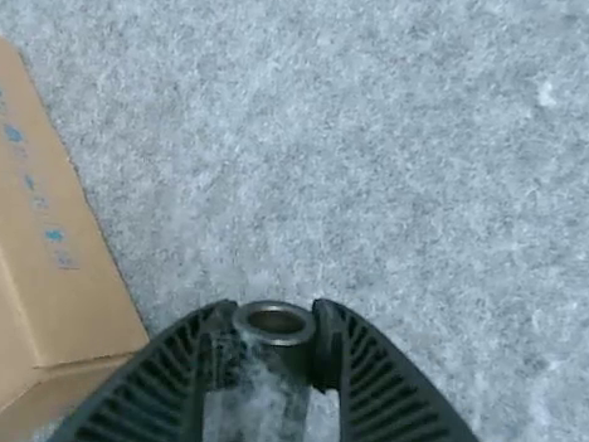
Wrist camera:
Find the real distance, not the image one, between the surface at (502,404) and the surface at (118,346).
(a) 21 cm (b) 7 cm (c) 4 cm (d) 12 cm

d

Guess how far the surface at (37,145) is from the lens.
(a) 58 cm (b) 36 cm (c) 22 cm (d) 13 cm

c

Tell me the distance from the viewpoint to the surface at (271,232).
(a) 20 cm (b) 29 cm (c) 42 cm (d) 62 cm

a

Can you tell how far the surface at (253,222) is from the camera?
(a) 20 cm (b) 13 cm

a

Where along the depth axis is the surface at (118,346), counting from the camera?
(a) 19 cm (b) 13 cm

a

So how far is the surface at (224,78) from the surface at (253,222)?
(a) 6 cm (b) 2 cm (c) 3 cm (d) 10 cm

a

How far is the surface at (224,78) from me, looking through this camera?
(a) 30 cm (b) 21 cm

b

what is distance of the surface at (324,384) to the camera
(a) 68 cm (b) 38 cm (c) 12 cm (d) 21 cm

c

